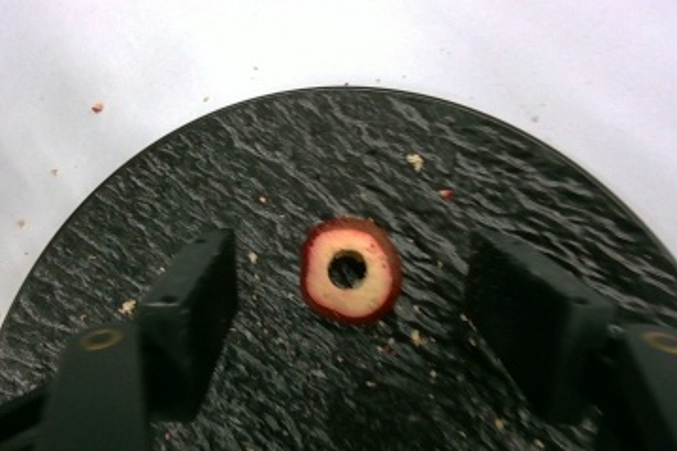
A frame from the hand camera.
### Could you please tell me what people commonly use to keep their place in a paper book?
A bookmark

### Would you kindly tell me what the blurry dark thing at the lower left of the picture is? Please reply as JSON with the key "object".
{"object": "gripper finger"}

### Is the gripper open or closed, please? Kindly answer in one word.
Open

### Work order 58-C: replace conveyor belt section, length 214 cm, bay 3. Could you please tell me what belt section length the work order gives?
The work order gives a length of 214 cm.

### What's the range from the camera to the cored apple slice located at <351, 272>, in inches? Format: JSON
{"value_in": 4.5}

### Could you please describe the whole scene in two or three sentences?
A small, red-rimmed piece with a pale face and a hole through its middle sits on a round, dark, textured surface. Pale and reddish crumbs are scattered around it, and some lie on the white surface beyond. Two blurry dark gripper fingers reach in from the lower left and lower right.

